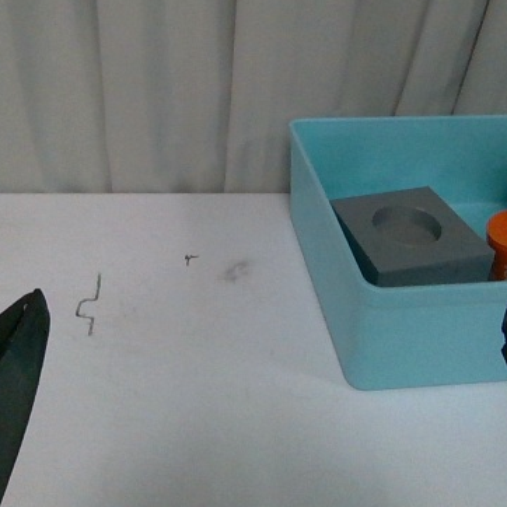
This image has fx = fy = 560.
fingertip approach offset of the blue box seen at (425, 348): 0.183 metres
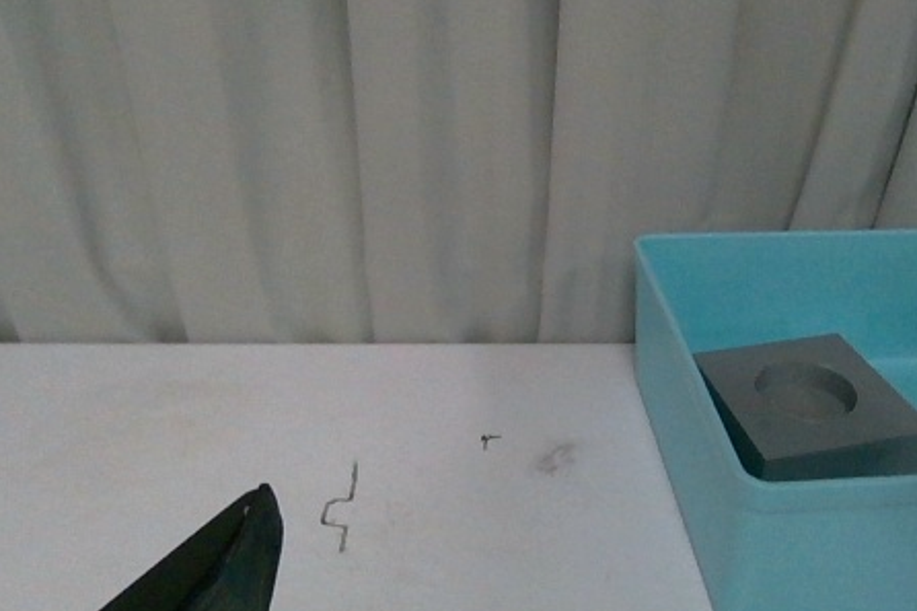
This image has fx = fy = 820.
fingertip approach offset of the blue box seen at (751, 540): 0.180 metres
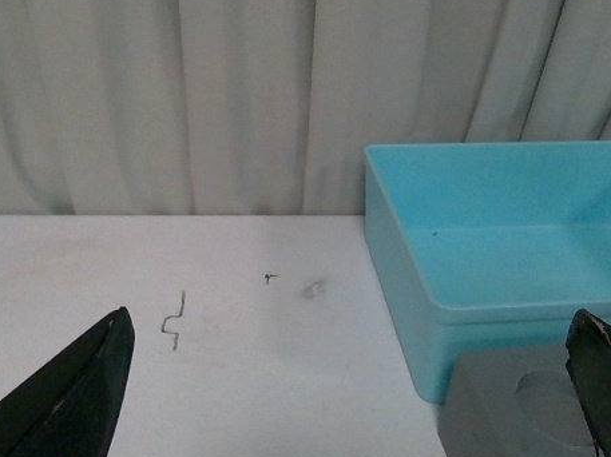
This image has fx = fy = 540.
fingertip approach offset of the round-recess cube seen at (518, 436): 0.101 metres
